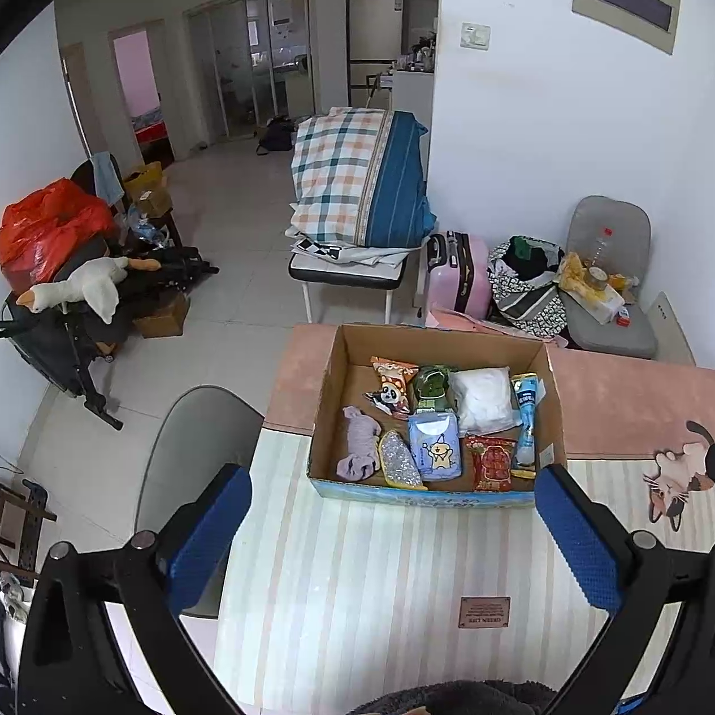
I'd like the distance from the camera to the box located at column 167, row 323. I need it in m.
About 1.535 metres.
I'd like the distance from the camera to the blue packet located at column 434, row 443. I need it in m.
About 0.488 metres.
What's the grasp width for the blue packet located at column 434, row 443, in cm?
roughly 6.9 centimetres
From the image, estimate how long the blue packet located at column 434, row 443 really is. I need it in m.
About 0.100 metres, I think.
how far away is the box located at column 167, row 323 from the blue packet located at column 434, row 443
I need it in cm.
Looks like 164.7 centimetres.
